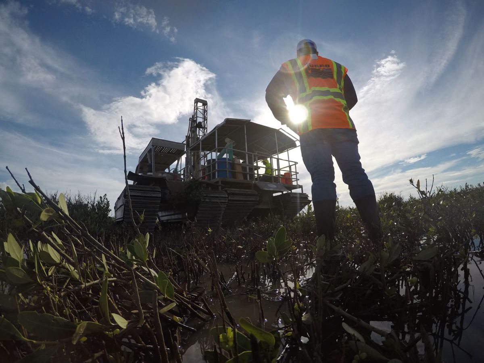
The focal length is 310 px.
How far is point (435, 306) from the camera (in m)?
1.222
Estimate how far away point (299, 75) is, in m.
2.659
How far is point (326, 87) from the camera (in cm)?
256.2
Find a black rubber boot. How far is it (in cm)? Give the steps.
Pixel: (370, 216)
Endpoints: (364, 196), (378, 241)
Apparent span = sqrt((378 - 364)^2 + (241 - 196)^2) = 47 px
Actual span ≈ 33.2 cm
Distance = focal length * actual span / apparent span = 310 * 33.2 / 47 = 219.0 cm
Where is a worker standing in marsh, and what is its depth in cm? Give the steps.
Pixel: (324, 132)
Endpoints: (297, 43), (373, 239)
Apparent span = sqrt((373 - 297)^2 + (239 - 43)^2) = 210 px
Actual span ≈ 163.0 cm
Distance = focal length * actual span / apparent span = 310 * 163.0 / 210 = 240.6 cm
